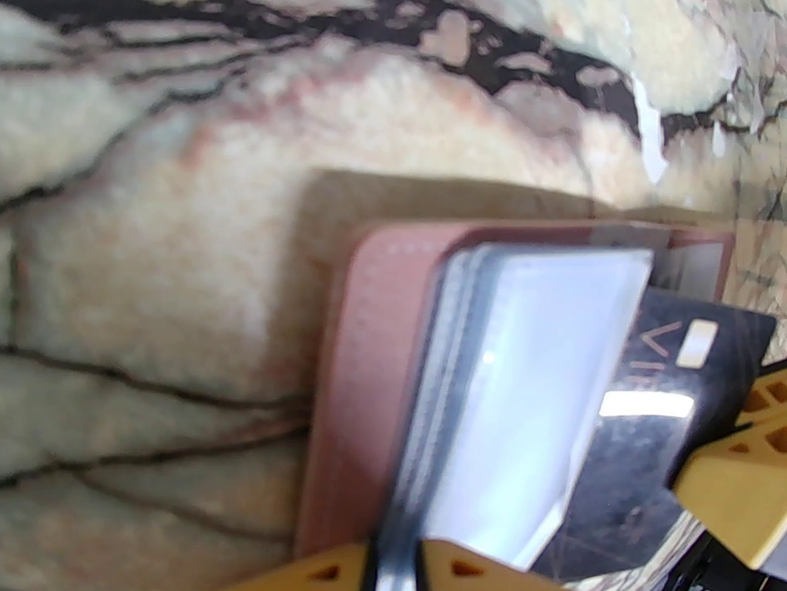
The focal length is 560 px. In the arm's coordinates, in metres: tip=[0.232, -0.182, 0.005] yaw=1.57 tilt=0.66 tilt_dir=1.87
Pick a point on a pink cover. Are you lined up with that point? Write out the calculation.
Pink cover: pixel (354, 342)
Where the gripper would land if lowered straight down: (366, 539)
Gap right in the picture: about -0.007 m
Gap up in the picture: about 0.043 m
Picture right, in the arm's axes = (cos(yaw), sin(yaw)) = (cos(1.57), sin(1.57)) = (0.001, 1.000)
Picture up, in the arm's axes = (-sin(yaw), cos(yaw)) = (-1.000, 0.001)
Move = gap right * picture right + gap up * picture up = -0.007 * (0.001, 1.000) + 0.043 * (-1.000, 0.001) = (-0.043, -0.007) m
Goal = tip + move = (0.232, -0.182) + (-0.043, -0.007) = (0.189, -0.189) m
Distance to move = sqrt((-0.043)^2 + (-0.007)^2) = 0.044 m
Lined up (within 0.02 m)? 0.044 >= 0.02, so no
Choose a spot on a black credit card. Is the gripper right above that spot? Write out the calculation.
Black credit card: pixel (650, 408)
Where the gripper would land if lowered straight down: (366, 539)
Gap right in the picture: about 0.065 m
Gap up in the picture: about 0.012 m
Picture right, in the arm's axes = (cos(yaw), sin(yaw)) = (cos(1.57), sin(1.57)) = (0.001, 1.000)
Picture up, in the arm's axes = (-sin(yaw), cos(yaw)) = (-1.000, 0.001)
Move = gap right * picture right + gap up * picture up = 0.065 * (0.001, 1.000) + 0.012 * (-1.000, 0.001) = (-0.012, 0.065) m
Goal = tip + move = (0.232, -0.182) + (-0.012, 0.065) = (0.220, -0.117) m
Distance to move = sqrt((-0.012)^2 + 0.065^2) = 0.066 m
Lined up (within 0.02 m)? 0.066 >= 0.02, so no
